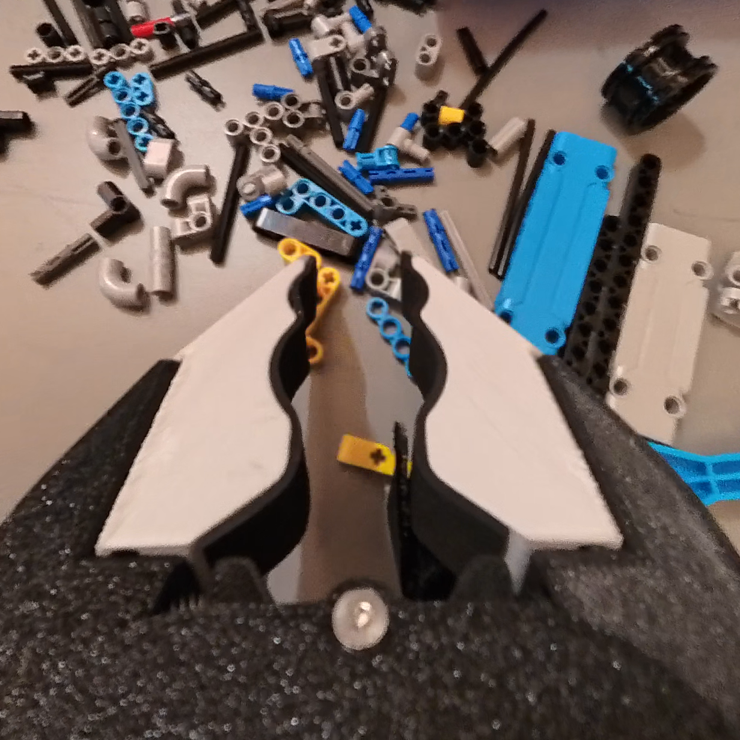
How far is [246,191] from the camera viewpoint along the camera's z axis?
6.62 inches

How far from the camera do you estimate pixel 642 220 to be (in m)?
0.163

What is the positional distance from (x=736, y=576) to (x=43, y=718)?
7.6cm

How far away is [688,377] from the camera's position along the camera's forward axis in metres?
0.156

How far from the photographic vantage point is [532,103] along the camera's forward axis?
0.178 m

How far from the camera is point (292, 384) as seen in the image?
106 mm

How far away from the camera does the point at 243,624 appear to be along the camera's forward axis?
0.180 feet

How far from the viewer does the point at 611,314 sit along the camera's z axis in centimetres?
15.9

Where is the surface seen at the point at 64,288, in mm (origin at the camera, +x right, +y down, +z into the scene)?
(-107, -31, 166)

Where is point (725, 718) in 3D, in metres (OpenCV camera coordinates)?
(0.035, 0.033, 0.053)

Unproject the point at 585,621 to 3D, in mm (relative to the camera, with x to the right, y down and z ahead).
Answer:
(24, 27, 59)

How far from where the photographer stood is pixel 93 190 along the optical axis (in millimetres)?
171

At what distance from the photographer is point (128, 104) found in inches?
6.77
